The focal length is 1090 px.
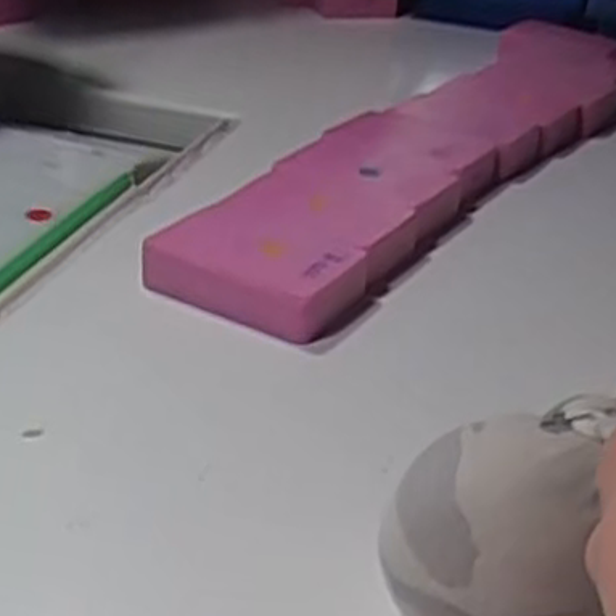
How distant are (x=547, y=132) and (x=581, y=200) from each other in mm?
37

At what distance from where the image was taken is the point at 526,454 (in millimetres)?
243

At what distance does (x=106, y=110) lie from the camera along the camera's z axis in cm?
57.4

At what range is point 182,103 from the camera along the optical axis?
567 millimetres

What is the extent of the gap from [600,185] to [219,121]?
0.193 meters

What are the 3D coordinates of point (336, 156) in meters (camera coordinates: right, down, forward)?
(0.013, -0.064, 0.466)

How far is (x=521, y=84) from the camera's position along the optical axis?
56.8 centimetres

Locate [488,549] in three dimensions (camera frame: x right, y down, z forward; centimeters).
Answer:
(3.9, 5.2, 23.1)

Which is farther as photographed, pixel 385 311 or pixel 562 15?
pixel 562 15

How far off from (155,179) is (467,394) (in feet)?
0.543

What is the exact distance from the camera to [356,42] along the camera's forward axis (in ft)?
2.328

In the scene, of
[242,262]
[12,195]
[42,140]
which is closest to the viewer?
[242,262]

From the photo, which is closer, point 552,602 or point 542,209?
point 552,602

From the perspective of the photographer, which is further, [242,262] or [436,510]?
[242,262]

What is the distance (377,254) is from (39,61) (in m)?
0.302

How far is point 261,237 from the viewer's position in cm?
39.2

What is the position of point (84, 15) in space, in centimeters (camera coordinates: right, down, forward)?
(-15.2, -19.9, 75.7)

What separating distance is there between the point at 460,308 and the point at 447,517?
213 millimetres

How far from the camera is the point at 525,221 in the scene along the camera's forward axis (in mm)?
495

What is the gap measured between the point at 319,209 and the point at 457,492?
0.197 metres

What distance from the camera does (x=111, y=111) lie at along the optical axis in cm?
57.3

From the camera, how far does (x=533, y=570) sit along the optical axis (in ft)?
0.758

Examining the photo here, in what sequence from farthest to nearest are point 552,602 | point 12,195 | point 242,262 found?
1. point 12,195
2. point 242,262
3. point 552,602
